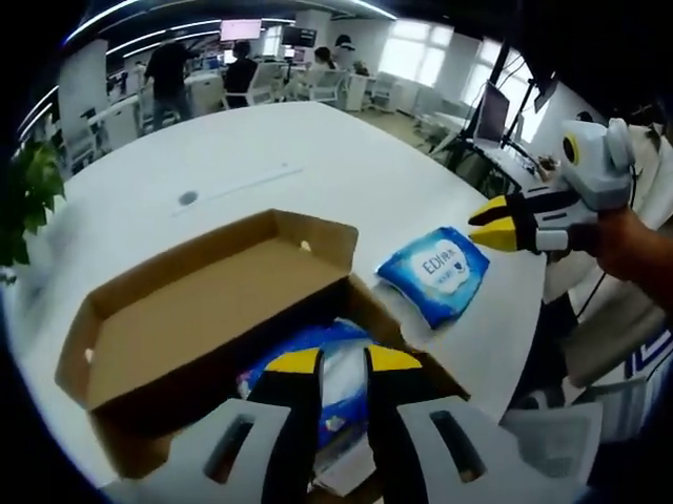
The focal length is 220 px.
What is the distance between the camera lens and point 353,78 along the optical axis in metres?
2.995

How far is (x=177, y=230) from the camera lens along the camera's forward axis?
28.0cm

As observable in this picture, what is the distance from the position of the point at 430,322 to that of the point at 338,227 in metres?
0.150

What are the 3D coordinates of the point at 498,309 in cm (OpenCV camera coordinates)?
(26.5, 10.2, 30.4)

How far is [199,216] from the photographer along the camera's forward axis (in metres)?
0.308

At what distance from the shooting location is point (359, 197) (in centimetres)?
41.6

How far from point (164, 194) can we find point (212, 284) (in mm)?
292

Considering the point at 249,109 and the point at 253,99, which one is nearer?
the point at 249,109

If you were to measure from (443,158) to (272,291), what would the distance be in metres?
2.441

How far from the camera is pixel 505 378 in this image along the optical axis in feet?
0.728

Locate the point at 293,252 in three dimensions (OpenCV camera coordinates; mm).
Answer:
(-56, 3, 242)

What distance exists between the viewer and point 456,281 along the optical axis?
27.6 cm

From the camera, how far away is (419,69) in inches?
130.64

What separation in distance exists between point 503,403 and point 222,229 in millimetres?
450

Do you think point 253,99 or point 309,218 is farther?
point 253,99

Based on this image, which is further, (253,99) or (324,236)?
(253,99)

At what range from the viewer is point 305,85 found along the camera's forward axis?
7.159 ft
